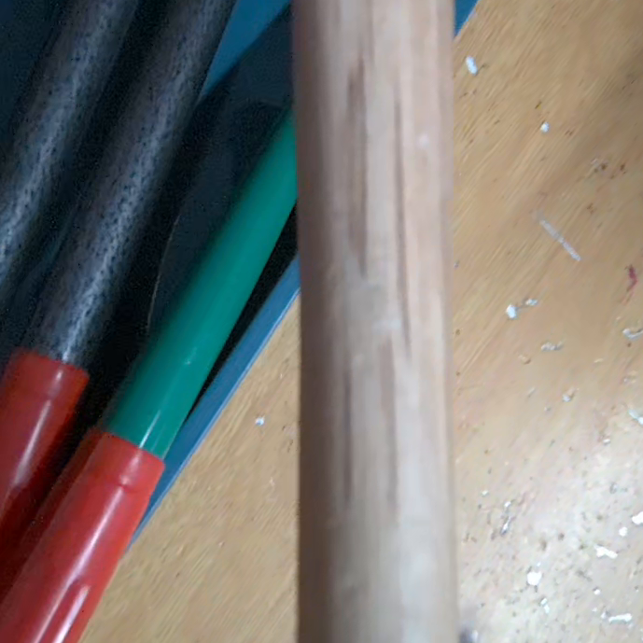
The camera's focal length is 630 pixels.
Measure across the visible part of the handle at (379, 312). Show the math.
Real span ≈ 1.7 cm
Edge pixels: (301, 312), (448, 312)
Span in the image = 448 - 301 = 147 px
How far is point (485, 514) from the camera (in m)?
0.29
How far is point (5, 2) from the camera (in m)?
0.26
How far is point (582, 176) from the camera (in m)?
0.31
